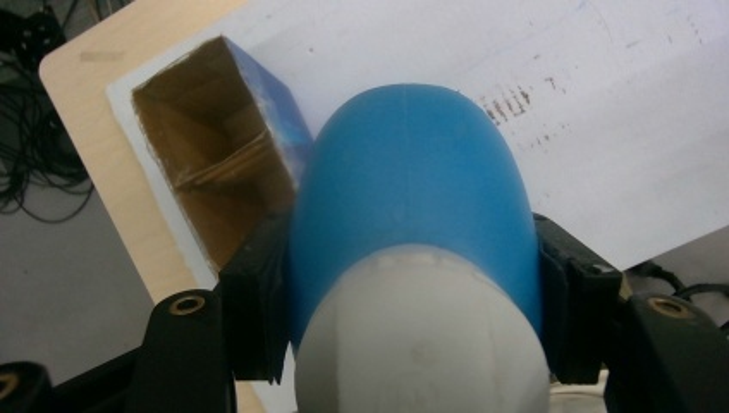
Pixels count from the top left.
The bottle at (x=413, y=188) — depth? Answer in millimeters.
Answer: 77 mm
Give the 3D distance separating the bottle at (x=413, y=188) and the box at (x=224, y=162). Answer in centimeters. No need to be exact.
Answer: 29 cm
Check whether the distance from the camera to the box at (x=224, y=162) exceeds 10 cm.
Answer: Yes
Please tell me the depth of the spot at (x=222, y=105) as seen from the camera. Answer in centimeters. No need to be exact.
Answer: 44 cm
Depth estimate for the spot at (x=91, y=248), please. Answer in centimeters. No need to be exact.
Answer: 123 cm
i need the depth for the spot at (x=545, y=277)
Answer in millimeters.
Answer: 86 mm
